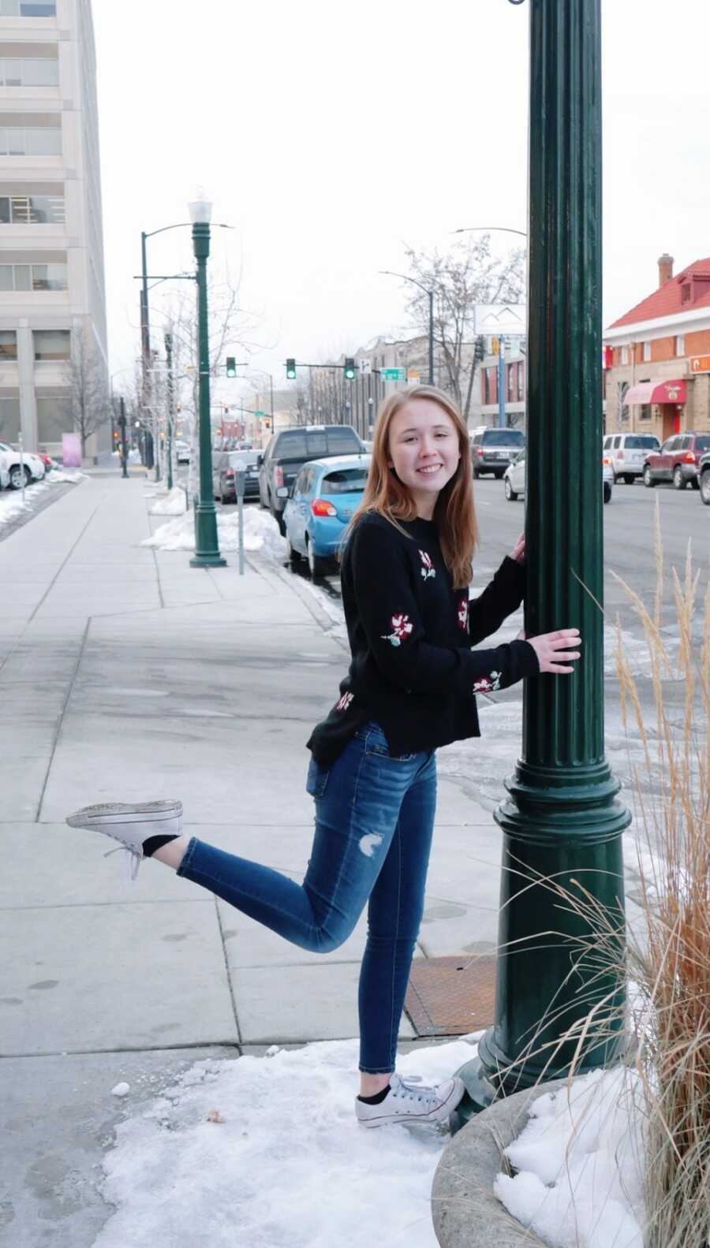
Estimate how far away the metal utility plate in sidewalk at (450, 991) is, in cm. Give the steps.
Endpoints: (406, 995), (495, 995)
Physical size ≈ 27.3 cm
Size in the image = 495 − 406 = 89 px
Focal length ≈ 1310 px
Distance = focal length × physical size / size in the image = 1310 × 27.3 / 89 = 401.8 cm
